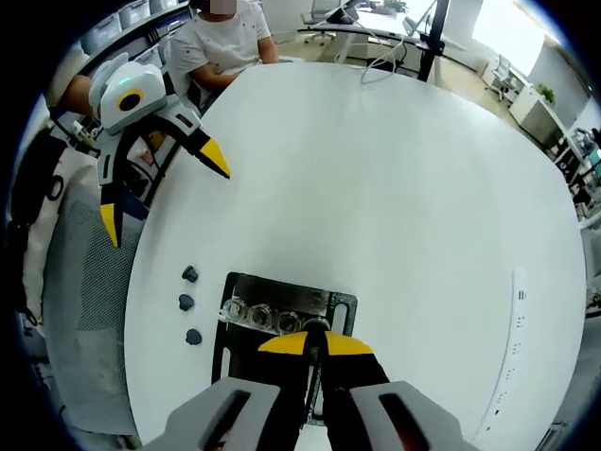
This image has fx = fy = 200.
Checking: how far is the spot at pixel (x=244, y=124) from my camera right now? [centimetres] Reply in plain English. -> The camera is 30.4 centimetres from the spot at pixel (x=244, y=124).
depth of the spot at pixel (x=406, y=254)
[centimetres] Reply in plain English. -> Roughly 20.0 centimetres from the viewpoint.
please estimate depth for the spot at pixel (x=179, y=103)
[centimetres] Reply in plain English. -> Maybe 17.2 centimetres.
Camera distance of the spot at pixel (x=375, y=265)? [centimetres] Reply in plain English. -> I'd say 20.0 centimetres.
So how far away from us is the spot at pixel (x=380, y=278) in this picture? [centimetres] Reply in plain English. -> 19.4 centimetres.
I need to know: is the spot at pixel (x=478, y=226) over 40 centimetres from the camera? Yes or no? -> no
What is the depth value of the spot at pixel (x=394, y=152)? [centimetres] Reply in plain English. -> Maybe 25.4 centimetres.
